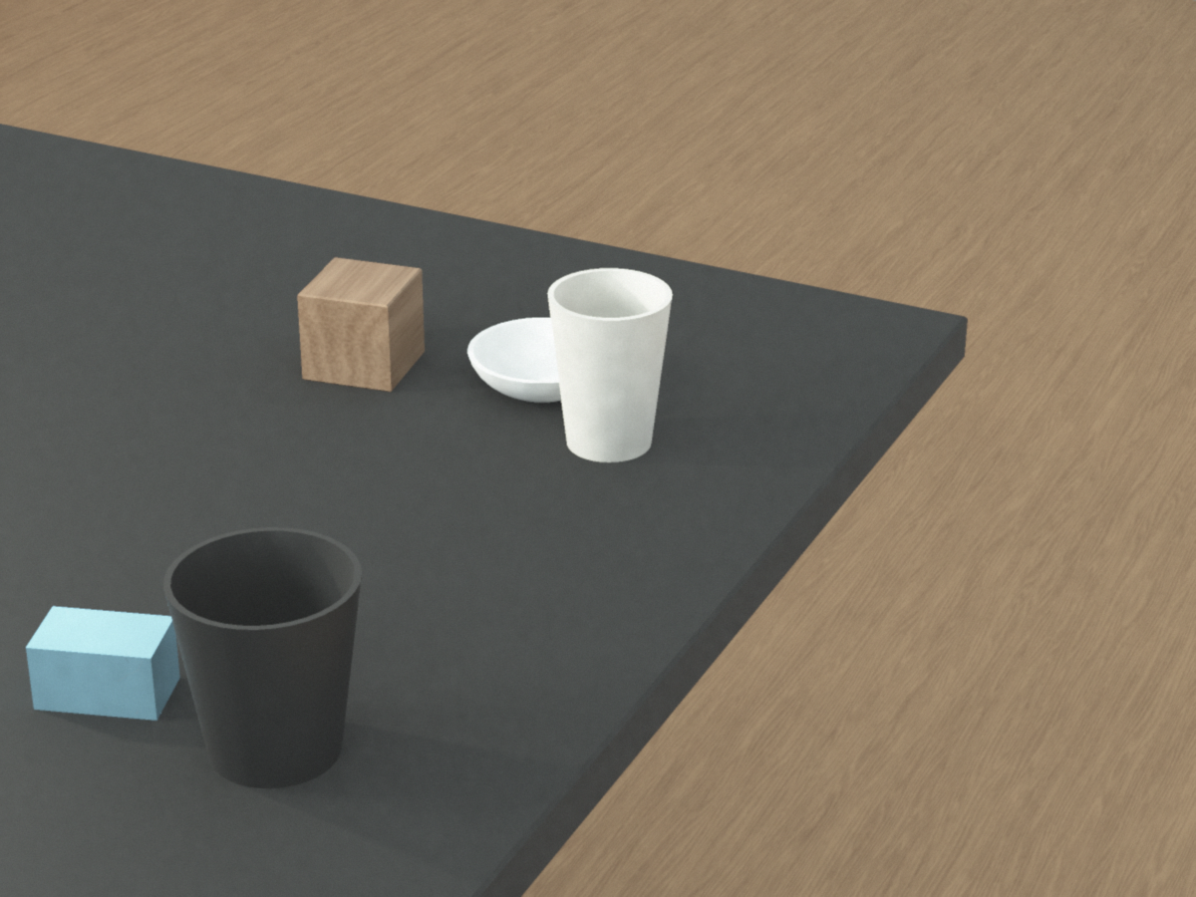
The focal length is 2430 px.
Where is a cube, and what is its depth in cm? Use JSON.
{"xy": [361, 324], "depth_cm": 138.7}
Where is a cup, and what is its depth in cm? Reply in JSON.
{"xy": [609, 359], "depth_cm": 129.2}
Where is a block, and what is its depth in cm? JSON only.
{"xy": [103, 663], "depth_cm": 110.1}
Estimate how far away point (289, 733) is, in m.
1.049
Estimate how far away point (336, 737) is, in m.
1.074
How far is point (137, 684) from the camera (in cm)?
110.4
